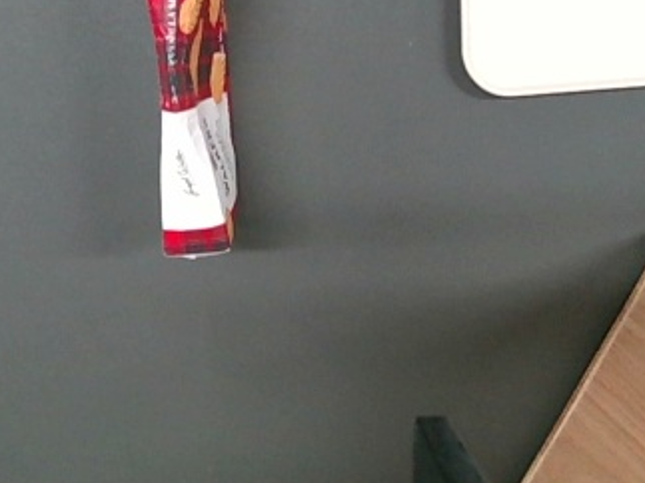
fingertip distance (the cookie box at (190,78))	0.31 m
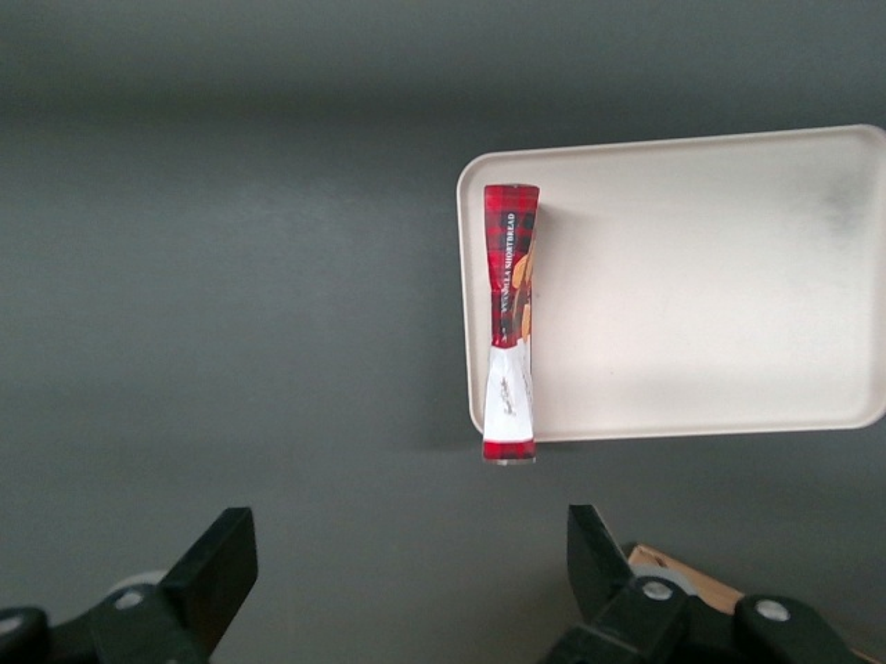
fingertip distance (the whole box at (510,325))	0.25 m
